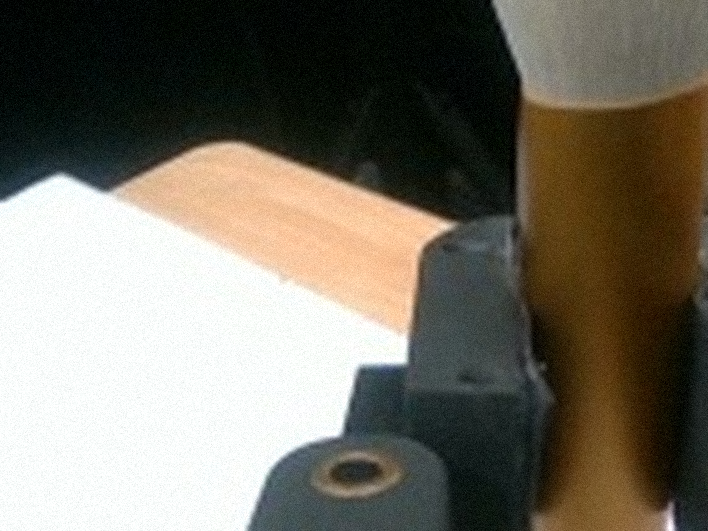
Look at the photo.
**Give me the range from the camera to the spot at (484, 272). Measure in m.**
0.103

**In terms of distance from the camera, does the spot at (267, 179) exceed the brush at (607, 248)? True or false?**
true

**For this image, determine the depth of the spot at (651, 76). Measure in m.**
0.085

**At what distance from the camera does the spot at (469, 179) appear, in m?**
1.609

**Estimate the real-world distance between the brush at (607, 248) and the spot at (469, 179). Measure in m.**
1.532

